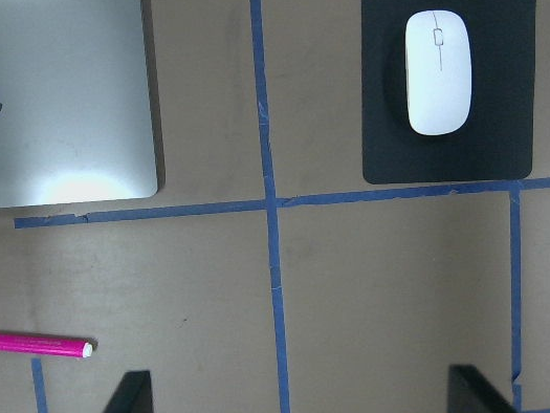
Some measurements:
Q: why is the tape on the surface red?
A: the tape isn't red, it's blue.
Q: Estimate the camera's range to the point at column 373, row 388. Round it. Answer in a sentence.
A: The point at column 373, row 388 lies at roughly 50 cm from the camera.
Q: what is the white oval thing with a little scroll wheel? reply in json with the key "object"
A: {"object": "computer mouse"}
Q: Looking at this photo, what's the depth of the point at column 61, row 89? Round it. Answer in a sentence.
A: As far as I can tell, the point at column 61, row 89 is 45 cm from the camera.
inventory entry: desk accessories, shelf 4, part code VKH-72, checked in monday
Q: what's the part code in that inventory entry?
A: vkh-72
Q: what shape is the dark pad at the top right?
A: it's a rectangle.
